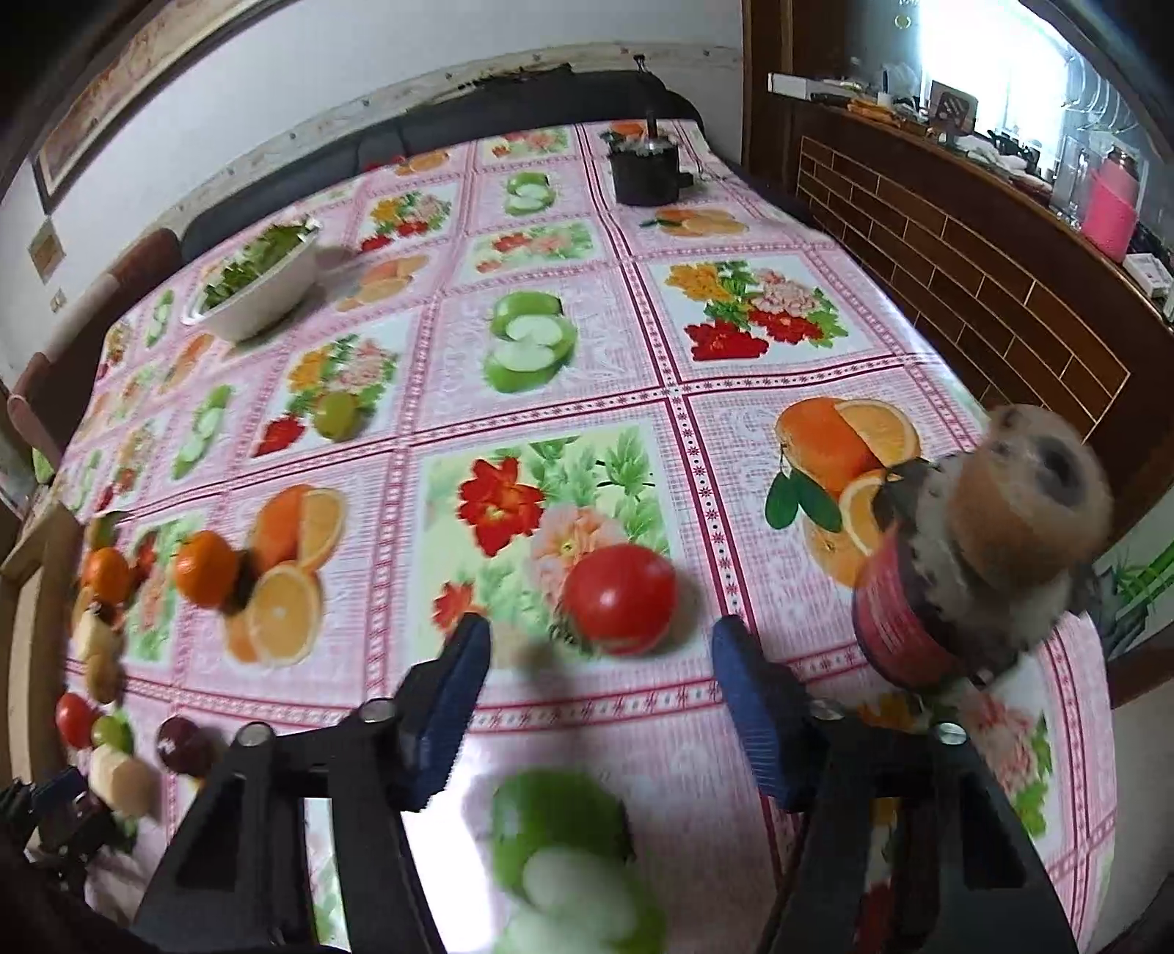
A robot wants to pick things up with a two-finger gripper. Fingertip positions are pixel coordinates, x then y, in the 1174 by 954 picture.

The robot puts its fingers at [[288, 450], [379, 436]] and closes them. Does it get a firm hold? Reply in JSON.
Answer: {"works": false, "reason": "slips"}

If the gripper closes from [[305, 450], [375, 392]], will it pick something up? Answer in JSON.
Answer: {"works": true}

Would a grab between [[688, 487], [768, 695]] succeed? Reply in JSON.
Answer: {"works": false, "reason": "misses"}

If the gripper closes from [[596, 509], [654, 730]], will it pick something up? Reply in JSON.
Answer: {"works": true}

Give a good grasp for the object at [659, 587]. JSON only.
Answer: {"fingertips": [[536, 620], [710, 594]]}

